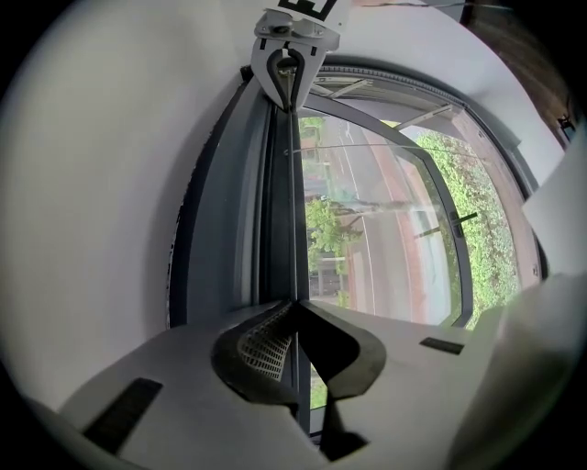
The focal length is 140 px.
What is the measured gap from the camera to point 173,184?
132 mm

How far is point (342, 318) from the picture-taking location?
2.72 inches

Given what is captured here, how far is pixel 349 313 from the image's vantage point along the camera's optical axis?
0.074 metres

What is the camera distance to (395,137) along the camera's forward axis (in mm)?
428

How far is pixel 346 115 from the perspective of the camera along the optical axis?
0.386 meters

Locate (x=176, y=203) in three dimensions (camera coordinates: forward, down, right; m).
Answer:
(0.136, -0.037, -0.139)

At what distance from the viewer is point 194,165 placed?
0.522 feet

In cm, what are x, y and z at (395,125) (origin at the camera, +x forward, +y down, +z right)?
(41.0, -45.6, 43.5)

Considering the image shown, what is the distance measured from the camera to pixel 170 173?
12.5 cm

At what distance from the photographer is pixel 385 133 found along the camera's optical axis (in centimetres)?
41.9

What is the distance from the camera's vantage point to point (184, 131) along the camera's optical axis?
0.443 feet

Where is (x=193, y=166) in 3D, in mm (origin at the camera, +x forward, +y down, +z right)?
(157, -93, -137)
